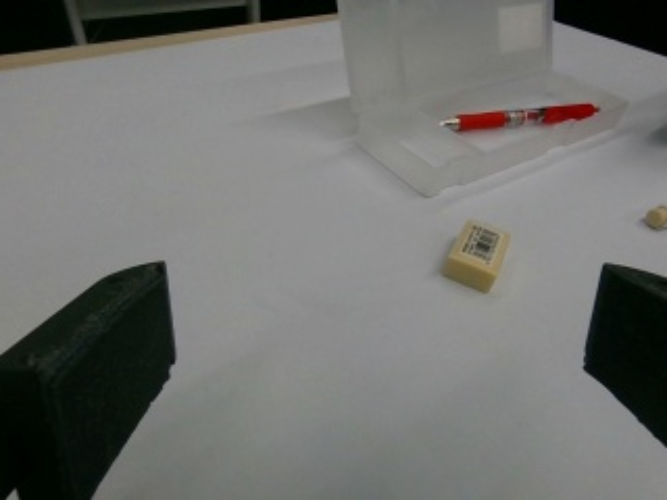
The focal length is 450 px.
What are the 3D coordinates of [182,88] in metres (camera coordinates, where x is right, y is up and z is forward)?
(-0.117, 0.125, 0.350)

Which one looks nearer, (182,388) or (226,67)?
(182,388)

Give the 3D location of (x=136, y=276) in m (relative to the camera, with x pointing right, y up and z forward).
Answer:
(-0.036, -0.005, 0.082)

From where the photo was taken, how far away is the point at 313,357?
0.176 m

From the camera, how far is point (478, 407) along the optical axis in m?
0.164

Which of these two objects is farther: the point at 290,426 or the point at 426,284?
the point at 426,284

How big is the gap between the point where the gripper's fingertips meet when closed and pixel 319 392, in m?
0.071

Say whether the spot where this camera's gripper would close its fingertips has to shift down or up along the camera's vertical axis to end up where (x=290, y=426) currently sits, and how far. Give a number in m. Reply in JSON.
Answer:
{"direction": "down", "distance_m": 0.053}

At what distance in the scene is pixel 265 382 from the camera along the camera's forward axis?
0.549 feet

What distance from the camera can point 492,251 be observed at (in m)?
0.210

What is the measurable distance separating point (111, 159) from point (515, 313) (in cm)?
24.0

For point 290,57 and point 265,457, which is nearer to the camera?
point 265,457

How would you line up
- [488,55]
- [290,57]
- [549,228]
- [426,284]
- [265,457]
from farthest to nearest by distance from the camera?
[290,57] → [488,55] → [549,228] → [426,284] → [265,457]

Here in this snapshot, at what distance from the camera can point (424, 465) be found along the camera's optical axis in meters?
0.147

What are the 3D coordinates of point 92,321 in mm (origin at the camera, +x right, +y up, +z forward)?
(-36, -11, 68)

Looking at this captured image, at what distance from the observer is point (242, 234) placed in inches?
8.99

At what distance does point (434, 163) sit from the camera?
0.289 m

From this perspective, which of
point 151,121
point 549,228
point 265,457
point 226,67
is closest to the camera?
point 265,457

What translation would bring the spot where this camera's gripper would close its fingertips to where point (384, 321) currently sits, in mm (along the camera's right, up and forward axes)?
(10, -23, 78)

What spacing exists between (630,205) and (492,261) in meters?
0.130

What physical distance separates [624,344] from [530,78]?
354 mm

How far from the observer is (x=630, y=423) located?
0.162 meters

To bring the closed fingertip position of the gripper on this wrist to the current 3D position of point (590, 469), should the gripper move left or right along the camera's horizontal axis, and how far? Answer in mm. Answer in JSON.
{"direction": "right", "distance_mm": 75}

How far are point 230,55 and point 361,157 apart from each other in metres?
0.201

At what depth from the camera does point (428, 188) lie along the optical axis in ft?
0.845

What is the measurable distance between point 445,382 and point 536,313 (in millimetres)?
61

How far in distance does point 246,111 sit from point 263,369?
0.217 m
